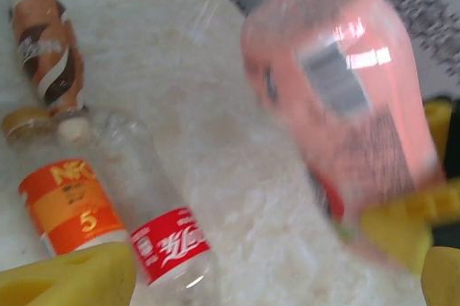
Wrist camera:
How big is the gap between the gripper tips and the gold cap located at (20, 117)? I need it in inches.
12.7 inches.
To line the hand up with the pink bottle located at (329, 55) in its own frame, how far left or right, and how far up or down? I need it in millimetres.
18 millimetres to the right, 42 millimetres up.
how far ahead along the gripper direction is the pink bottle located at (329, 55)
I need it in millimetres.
55 millimetres.
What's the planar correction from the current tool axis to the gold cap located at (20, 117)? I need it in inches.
9.2 inches to the left, 2.1 inches down.
